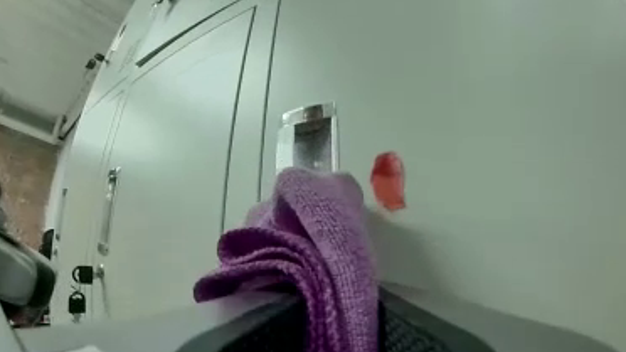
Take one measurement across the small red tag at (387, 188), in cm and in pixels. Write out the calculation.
Real size ≈ 3.1 cm
Edges: (387, 152), (387, 209)
Apparent size = 209 − 152 = 57 px
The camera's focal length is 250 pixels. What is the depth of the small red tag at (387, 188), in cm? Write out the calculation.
Depth = focal length × real size / apparent size = 250 × 3.1 / 57 = 13.6 cm
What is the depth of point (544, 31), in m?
0.121
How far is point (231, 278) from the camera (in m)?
0.091
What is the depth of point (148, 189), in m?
0.217
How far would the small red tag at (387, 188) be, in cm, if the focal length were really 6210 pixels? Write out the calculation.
Depth = focal length × real size / apparent size = 6210 × 3.1 / 57 = 337.7 cm
